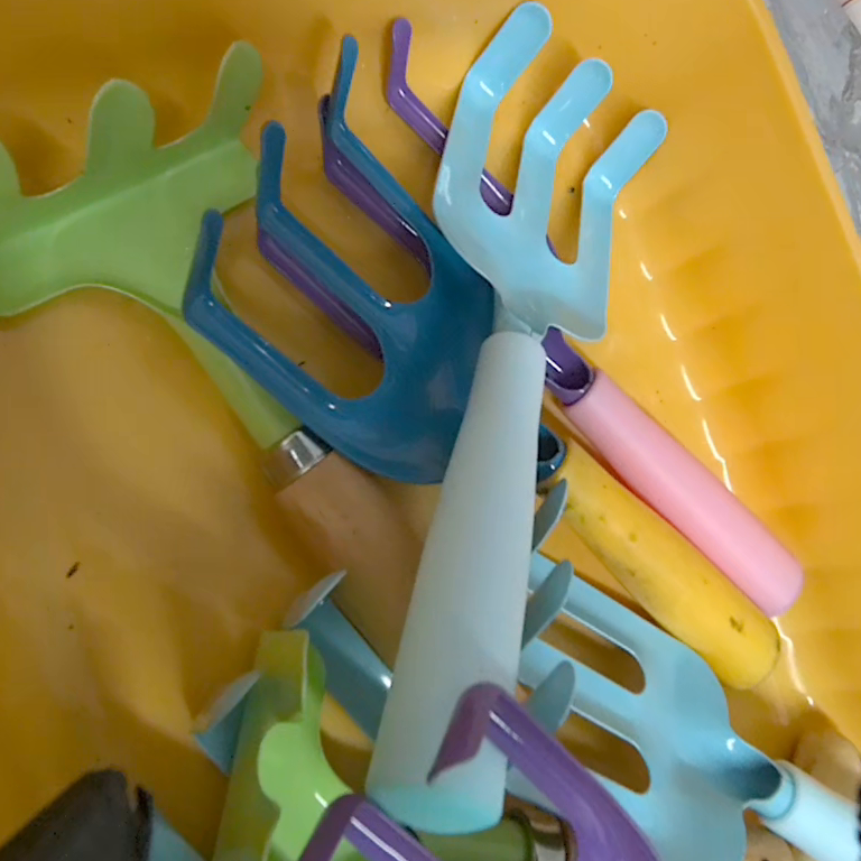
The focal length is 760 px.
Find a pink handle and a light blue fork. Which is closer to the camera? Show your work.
Pink handle: pixel (621, 432), depth ≈ 22.2 cm
Light blue fork: pixel (464, 605), depth ≈ 14.6 cm
Depths: 14.6 < 22.2
Closer: light blue fork
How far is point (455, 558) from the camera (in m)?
0.152
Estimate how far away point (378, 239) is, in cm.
20.9
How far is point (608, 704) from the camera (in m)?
0.199
